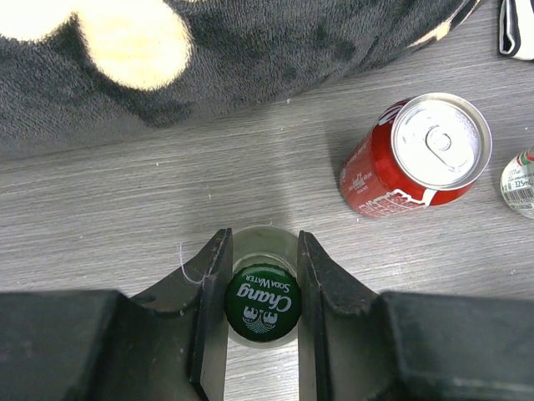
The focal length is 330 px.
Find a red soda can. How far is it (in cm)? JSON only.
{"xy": [425, 152], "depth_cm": 17.3}
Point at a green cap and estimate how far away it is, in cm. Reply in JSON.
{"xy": [262, 300], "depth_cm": 10.9}
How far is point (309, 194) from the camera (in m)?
0.28
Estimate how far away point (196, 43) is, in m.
0.14
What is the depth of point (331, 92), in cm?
29.7
